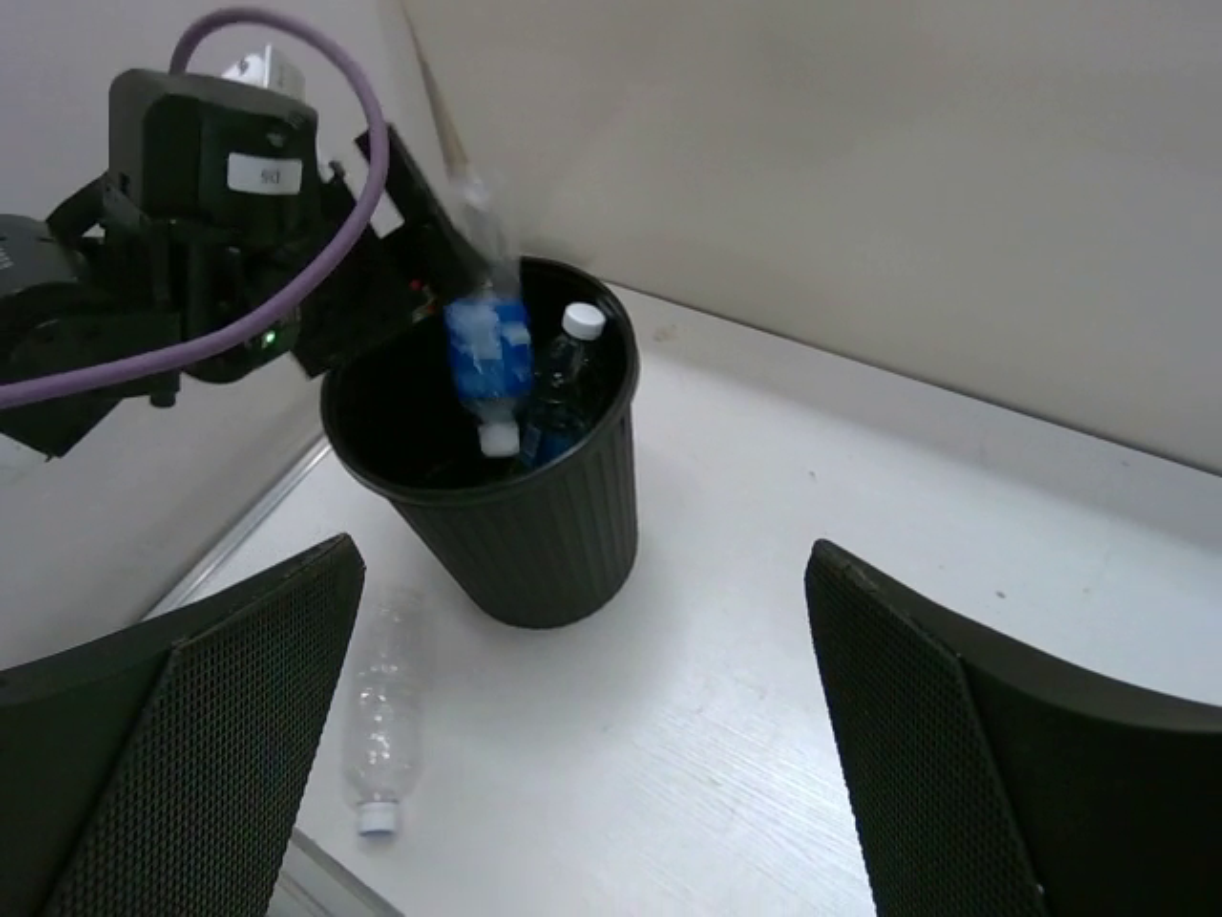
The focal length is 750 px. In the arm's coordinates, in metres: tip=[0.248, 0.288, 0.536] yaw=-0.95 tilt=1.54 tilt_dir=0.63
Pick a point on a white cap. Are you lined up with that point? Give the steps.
White cap: at (585, 321)
Spot straight below the gripper: (700, 908)
Gap right in the image ~ -0.051 m
Gap up in the image ~ 0.356 m
Image right, in the arm's axes = (cos(yaw), sin(yaw)) = (cos(-0.95), sin(-0.95)) = (0.582, -0.813)
Image up, in the arm's axes = (-sin(yaw), cos(yaw)) = (0.813, 0.582)
Move = gap right * image right + gap up * image up = -0.051 * (0.582, -0.813) + 0.356 * (0.813, 0.582) = (0.260, 0.249) m
New position = tip + move = (0.248, 0.288) + (0.260, 0.249) = (0.508, 0.537) m
Length of the move = sqrt(0.260**2 + 0.249**2) = 0.360 m
Lined up (within 0.02 m)? 0.360 >= 0.02, so no
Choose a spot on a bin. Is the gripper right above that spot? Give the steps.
Bin: at (535, 526)
Spot straight below the gripper: (700, 908)
Gap right in the image ~ -0.094 m
Gap up in the image ~ 0.215 m
Image right, in the arm's axes = (cos(yaw), sin(yaw)) = (cos(-0.95), sin(-0.95)) = (0.582, -0.813)
Image up, in the arm's axes = (-sin(yaw), cos(yaw)) = (0.813, 0.582)
Move = gap right * image right + gap up * image up = -0.094 * (0.582, -0.813) + 0.215 * (0.813, 0.582) = (0.120, 0.202) m
New position = tip + move = (0.248, 0.288) + (0.120, 0.202) = (0.368, 0.490) m
Length of the move = sqrt(0.120**2 + 0.202**2) = 0.235 m
Lined up (within 0.02 m)? 0.235 >= 0.02, so no
